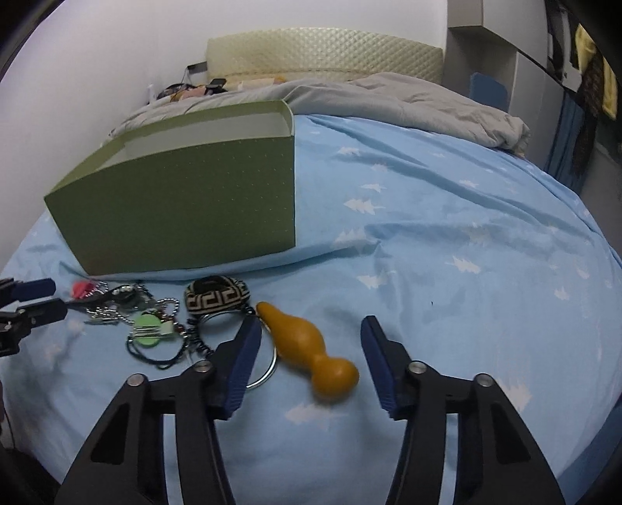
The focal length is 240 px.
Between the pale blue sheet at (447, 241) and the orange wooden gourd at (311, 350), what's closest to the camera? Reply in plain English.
That's the orange wooden gourd.
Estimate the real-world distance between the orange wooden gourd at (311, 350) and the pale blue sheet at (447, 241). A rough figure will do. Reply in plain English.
roughly 7 inches
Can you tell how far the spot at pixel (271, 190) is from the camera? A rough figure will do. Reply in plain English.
Somewhere near 6 inches.
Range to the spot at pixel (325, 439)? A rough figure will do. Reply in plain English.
It's about 4 inches away.
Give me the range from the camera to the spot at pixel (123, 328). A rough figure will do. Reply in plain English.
Depth: 6 inches.
